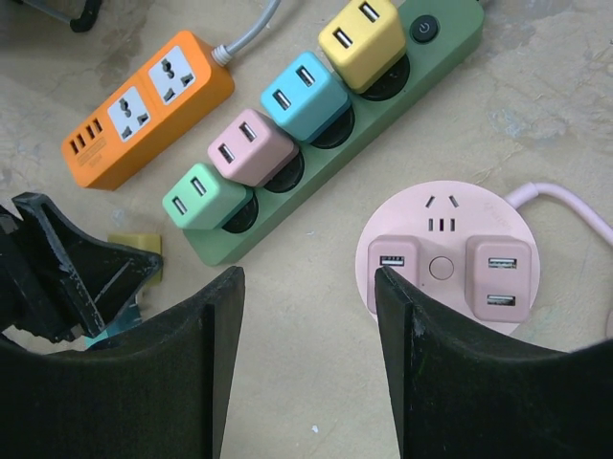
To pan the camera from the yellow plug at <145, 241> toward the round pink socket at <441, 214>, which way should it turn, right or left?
right
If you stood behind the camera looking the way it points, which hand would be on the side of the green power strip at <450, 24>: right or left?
right
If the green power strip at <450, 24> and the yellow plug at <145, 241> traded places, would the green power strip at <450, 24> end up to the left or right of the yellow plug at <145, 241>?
left
